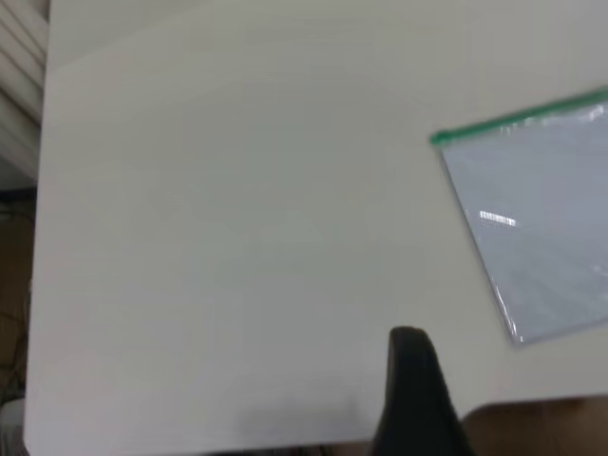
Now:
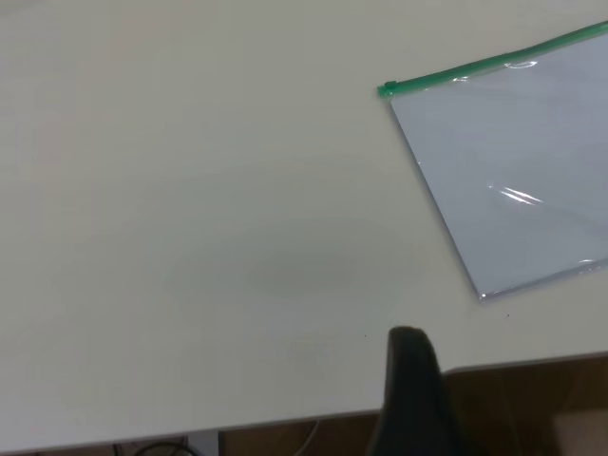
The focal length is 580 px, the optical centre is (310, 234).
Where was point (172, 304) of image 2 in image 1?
[254, 344]
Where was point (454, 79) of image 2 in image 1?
[504, 127]
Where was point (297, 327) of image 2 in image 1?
[359, 366]
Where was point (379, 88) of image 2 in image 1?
[432, 138]
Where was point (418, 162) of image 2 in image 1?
[467, 214]
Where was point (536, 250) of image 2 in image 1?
[569, 300]
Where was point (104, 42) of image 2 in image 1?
[181, 90]
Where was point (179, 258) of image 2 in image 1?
[258, 303]
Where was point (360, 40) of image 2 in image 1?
[415, 85]
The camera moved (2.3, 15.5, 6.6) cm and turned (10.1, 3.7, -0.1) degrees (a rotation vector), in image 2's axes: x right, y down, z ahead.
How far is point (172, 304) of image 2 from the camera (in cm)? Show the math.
Match in image 1: (254, 344)
Lens distortion: small
Without the rotation = (254, 344) rotated by (-10.1, -3.7, 0.1) degrees = (212, 456)
Shift in y = 456 - 304 = 152 px
Pixels from centre = 456 - 234 = 222 px
Depth = (focal length · move down - pixels from centre · move ahead) / shift = (580 · 15.5 - 222 · 6.6) / 152 = (8990 - 1465.2) / 152 = 7524.8 / 152 = 49.5 cm
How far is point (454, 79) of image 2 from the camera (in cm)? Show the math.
Match in image 1: (504, 127)
Lens distortion: small
Without the rotation = (504, 127) rotated by (-10.1, -3.7, 0.1) degrees = (460, 232)
Shift in y = 232 - 79 = 153 px
Pixels from centre = 232 - 234 = -2 px
Depth = (focal length · move down - pixels from centre · move ahead) / shift = (580 · 15.5 - (-2) · 6.6) / 153 = (8990 - (-13.2)) / 153 = 9003.2 / 153 = 58.8 cm
